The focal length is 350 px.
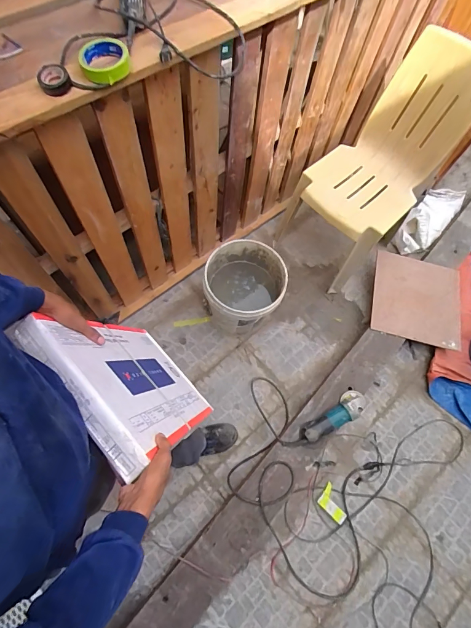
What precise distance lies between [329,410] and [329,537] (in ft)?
1.473

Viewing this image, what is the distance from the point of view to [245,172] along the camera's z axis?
4.667 ft

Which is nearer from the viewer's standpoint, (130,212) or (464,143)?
(130,212)

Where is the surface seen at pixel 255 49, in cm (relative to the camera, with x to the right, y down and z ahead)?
(5.5, -72.4, 96.4)

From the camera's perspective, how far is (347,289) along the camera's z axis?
175.9 centimetres

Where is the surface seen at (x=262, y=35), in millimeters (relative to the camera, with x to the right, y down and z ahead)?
(72, -734, 927)

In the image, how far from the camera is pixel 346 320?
1599 millimetres

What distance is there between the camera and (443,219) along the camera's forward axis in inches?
72.07

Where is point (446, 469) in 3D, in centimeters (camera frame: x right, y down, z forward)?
(84.0, 61.8, 140.2)

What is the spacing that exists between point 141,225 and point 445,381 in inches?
54.31

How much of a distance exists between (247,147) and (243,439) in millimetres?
1097

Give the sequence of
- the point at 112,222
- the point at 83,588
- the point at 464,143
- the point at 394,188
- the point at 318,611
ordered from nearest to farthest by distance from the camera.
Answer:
the point at 83,588
the point at 112,222
the point at 318,611
the point at 394,188
the point at 464,143

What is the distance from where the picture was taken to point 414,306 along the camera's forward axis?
1.553 m

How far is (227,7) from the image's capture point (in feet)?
2.677

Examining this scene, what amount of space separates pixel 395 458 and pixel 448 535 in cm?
30.5

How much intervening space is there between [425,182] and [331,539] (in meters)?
1.395

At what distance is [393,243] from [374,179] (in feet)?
1.501

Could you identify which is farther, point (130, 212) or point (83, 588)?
point (130, 212)

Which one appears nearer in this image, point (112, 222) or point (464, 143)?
point (112, 222)

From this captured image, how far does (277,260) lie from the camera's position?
4.408 feet

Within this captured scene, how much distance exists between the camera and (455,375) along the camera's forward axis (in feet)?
4.971

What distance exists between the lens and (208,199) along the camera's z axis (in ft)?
4.226

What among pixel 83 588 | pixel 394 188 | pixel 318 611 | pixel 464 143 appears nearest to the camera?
pixel 83 588
